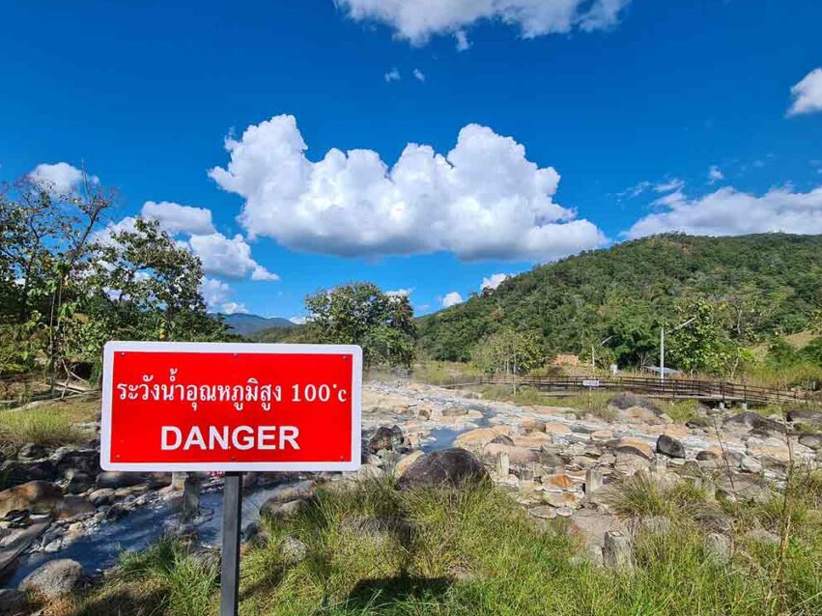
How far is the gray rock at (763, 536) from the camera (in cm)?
353.2
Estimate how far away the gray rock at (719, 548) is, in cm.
302.9
